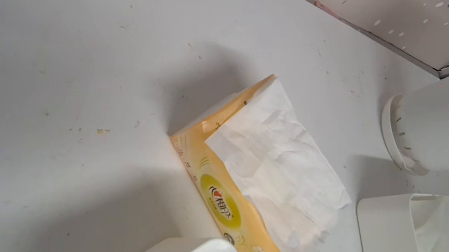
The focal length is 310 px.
The span of the tissue paper @ [279, 168] along its longest direction is 4.6 inches.
The tissue paper @ [279, 168] and the tissue box @ [236, 216] are 1.9 inches apart.
The estimated depth of the tissue paper @ [279, 168] from the camera is 9.4 inches.
